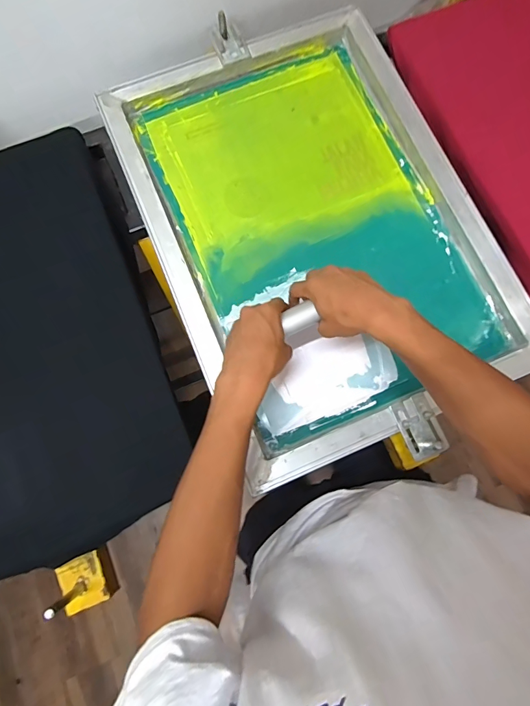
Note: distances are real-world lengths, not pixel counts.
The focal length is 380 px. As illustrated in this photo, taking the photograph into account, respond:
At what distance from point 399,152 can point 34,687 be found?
187.5 cm

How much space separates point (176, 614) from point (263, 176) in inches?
23.13

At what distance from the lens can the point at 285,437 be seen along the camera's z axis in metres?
0.53

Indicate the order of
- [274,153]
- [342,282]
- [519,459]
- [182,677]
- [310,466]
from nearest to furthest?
1. [182,677]
2. [519,459]
3. [342,282]
4. [310,466]
5. [274,153]

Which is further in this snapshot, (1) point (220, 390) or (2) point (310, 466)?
(2) point (310, 466)

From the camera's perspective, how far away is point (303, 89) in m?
0.64

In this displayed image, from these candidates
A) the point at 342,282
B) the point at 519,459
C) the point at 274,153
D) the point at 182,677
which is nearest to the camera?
the point at 182,677

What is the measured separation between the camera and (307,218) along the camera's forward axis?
23.50 inches

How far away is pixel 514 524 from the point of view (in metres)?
0.31

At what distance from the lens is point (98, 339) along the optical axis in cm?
61.3

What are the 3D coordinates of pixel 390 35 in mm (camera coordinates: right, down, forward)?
(223, -566, 677)

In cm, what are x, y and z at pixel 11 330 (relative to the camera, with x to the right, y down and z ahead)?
(-35.1, -3.1, 53.1)

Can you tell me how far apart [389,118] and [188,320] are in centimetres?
47.2

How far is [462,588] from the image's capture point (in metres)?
0.25

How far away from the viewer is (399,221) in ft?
1.95

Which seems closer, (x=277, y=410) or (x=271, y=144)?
(x=277, y=410)

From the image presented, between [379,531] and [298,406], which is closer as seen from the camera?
[379,531]

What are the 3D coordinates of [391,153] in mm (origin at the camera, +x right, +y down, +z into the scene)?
(207, -326, 619)

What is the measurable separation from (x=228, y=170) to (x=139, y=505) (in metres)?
0.55

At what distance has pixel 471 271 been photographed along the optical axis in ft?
1.88

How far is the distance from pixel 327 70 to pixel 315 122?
0.328ft

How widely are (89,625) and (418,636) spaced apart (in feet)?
4.81

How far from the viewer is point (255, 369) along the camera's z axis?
0.38 metres
